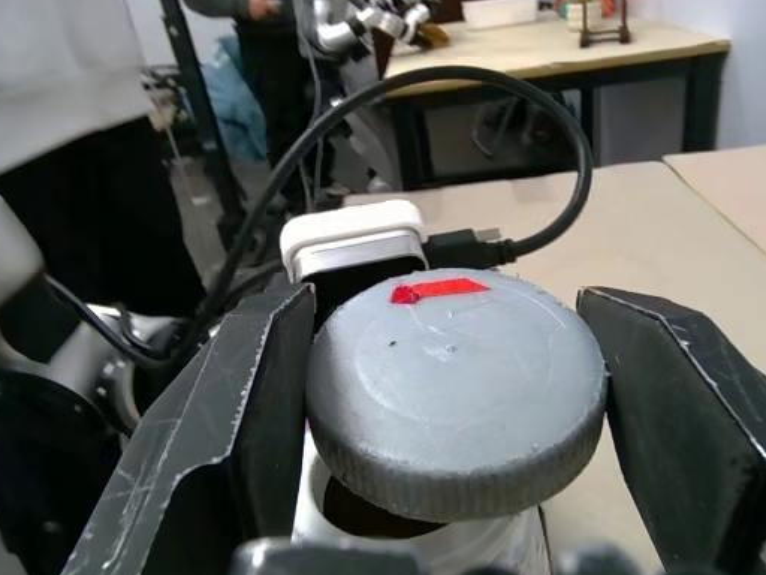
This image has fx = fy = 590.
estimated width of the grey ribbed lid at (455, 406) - 4.2 cm
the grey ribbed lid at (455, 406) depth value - 7.9 cm
